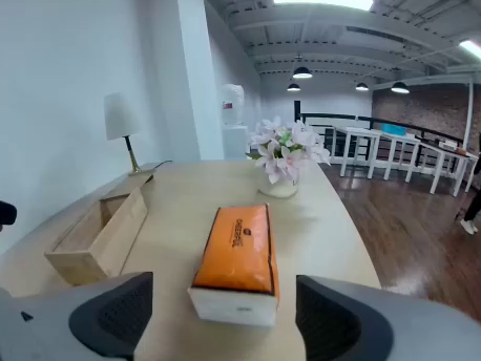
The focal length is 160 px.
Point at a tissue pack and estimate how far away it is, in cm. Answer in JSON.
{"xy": [236, 263], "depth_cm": 15.2}
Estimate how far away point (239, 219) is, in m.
0.215
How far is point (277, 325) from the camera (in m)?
0.155
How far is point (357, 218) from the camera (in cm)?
133.8
